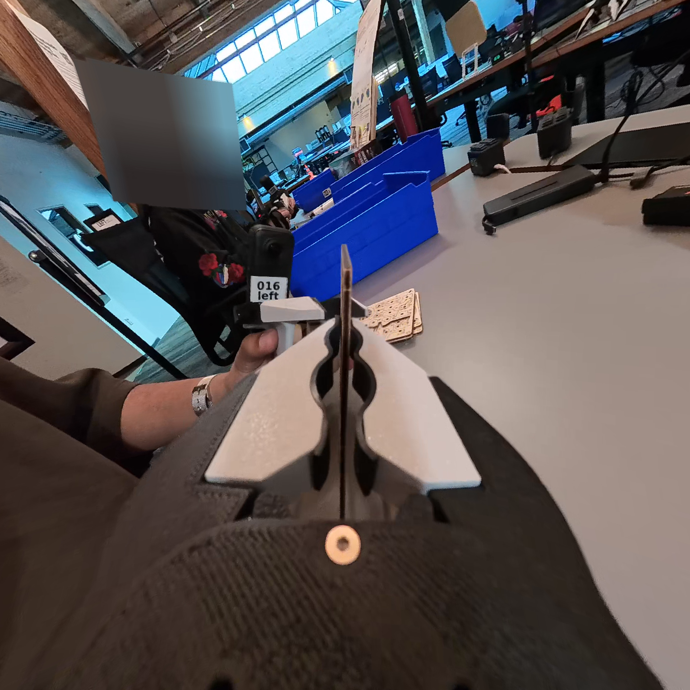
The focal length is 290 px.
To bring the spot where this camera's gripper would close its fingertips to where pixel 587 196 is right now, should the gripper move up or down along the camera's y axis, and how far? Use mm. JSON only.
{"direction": "up", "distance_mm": 181}

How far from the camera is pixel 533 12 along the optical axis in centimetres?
225.6

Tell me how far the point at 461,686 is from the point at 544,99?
295.1 centimetres

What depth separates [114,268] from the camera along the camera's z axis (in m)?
4.220

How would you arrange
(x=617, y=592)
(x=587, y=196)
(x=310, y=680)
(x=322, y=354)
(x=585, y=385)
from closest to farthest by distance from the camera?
(x=310, y=680) < (x=322, y=354) < (x=617, y=592) < (x=585, y=385) < (x=587, y=196)

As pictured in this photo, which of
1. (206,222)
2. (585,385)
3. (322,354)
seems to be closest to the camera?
(322,354)

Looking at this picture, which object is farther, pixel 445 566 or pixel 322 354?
pixel 322 354

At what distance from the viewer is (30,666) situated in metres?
0.175

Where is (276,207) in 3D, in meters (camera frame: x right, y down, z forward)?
(-0.345, -0.689, 1.451)

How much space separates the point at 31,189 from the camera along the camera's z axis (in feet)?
11.984

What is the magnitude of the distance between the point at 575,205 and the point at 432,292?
0.217 metres

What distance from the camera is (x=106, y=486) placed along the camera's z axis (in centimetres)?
28.1

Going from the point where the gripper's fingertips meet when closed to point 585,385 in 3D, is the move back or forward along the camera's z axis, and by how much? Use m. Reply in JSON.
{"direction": "forward", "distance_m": 0.055}

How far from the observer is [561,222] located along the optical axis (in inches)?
14.49

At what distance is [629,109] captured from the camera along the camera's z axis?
1374 mm

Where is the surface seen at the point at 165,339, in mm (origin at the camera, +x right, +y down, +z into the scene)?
(-2641, -82, 4259)

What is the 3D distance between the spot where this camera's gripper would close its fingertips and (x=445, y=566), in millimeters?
118

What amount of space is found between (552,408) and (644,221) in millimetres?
244

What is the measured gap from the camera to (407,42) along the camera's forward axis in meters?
1.222

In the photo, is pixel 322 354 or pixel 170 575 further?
pixel 322 354

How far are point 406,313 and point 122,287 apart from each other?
16.511 feet

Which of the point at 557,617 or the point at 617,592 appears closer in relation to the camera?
the point at 557,617

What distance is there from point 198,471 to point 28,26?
7.114 ft

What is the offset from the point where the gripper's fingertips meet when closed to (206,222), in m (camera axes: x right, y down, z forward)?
(-0.455, -0.387, 0.801)

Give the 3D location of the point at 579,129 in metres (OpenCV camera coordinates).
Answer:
(0.455, -0.417, 0.562)

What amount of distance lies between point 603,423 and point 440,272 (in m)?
0.284

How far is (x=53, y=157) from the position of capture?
14.102ft
